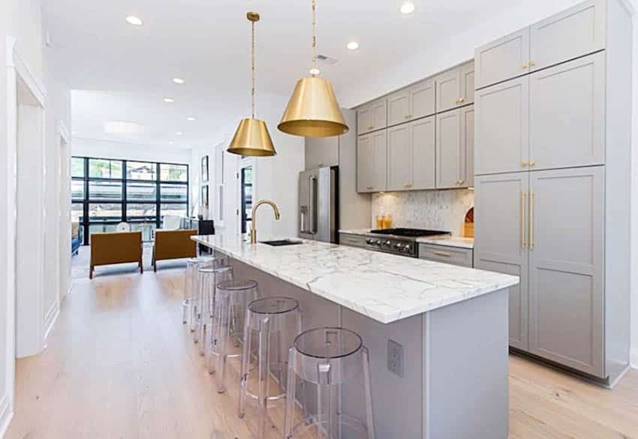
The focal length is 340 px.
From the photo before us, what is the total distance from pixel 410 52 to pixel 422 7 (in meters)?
0.88

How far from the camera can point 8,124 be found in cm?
206

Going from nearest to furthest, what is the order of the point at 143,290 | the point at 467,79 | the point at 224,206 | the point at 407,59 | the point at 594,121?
the point at 594,121
the point at 467,79
the point at 407,59
the point at 143,290
the point at 224,206

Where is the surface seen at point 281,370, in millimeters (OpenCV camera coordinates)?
(-254, 1031, 2326)

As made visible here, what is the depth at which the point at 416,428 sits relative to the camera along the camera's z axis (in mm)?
1349

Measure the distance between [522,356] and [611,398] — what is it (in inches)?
25.1

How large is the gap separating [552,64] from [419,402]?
2.56 metres

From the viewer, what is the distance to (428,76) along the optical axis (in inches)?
147

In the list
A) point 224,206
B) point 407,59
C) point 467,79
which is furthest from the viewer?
point 224,206

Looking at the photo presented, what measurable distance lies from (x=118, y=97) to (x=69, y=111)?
0.95m

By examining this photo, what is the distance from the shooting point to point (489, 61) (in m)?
2.92

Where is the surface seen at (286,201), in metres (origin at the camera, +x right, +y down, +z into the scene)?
(-0.53, -0.29, 5.54)

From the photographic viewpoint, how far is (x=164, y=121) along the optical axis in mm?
7453

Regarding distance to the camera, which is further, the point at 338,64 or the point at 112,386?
the point at 338,64

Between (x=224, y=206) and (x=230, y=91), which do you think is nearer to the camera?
(x=230, y=91)

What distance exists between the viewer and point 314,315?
210 centimetres

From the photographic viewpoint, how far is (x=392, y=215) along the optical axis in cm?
469

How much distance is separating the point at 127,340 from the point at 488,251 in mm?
3398

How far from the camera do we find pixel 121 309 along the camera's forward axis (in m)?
4.15

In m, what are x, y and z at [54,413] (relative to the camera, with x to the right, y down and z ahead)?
(-1.60, 1.18, 2.06)

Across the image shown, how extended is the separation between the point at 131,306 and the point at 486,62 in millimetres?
4705

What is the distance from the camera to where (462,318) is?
1455 millimetres
